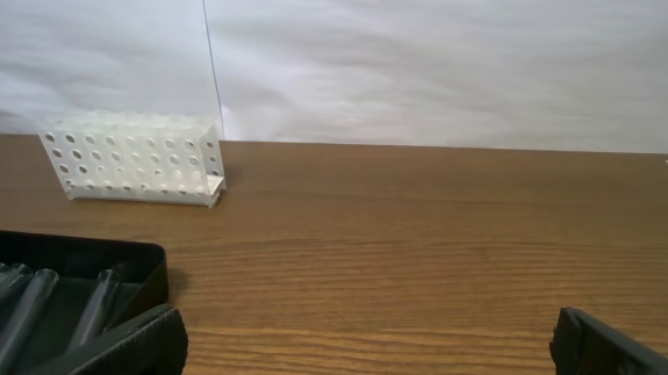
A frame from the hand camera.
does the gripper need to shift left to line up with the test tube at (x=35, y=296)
yep
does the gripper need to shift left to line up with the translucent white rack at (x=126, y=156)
yep
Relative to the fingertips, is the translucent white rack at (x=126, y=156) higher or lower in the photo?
higher
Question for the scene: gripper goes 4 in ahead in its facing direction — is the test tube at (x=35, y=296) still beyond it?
yep
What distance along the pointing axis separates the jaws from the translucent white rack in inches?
13.1 in
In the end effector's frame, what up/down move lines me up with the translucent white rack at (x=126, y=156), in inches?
2.9 in down
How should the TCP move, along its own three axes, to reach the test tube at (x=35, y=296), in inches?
11.0 in left; 5.4 in down; 6.5 in forward
